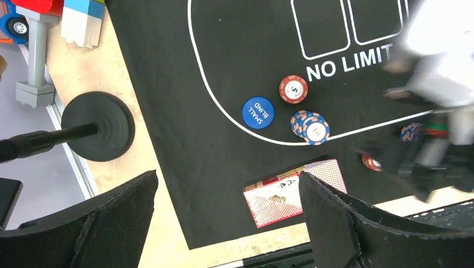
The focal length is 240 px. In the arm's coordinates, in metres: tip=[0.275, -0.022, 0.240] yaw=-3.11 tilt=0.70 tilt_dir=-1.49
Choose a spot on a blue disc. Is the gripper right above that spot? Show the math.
Blue disc: pixel (257, 110)
Spot straight below the gripper: (239, 131)
Offset right in the image ≈ 0.028 m
Offset up in the image ≈ 0.033 m
Image right, in the arm's axes = (cos(yaw), sin(yaw)) = (cos(-3.11), sin(-3.11)) = (-1.000, -0.032)
Image up, in the arm's axes = (-sin(yaw), cos(yaw)) = (0.032, -1.000)
Move = offset right · image right + offset up · image up = 0.028 · (-1.000, -0.032) + 0.033 · (0.032, -1.000) = (-0.027, -0.034) m
New position = tip + move = (0.275, -0.022) + (-0.027, -0.034) = (0.248, -0.056) m
Length of the move = √((-0.027)² + (-0.034)²) = 0.043 m
Lined up (within 0.02 m)? 0.043 ≥ 0.02, so no
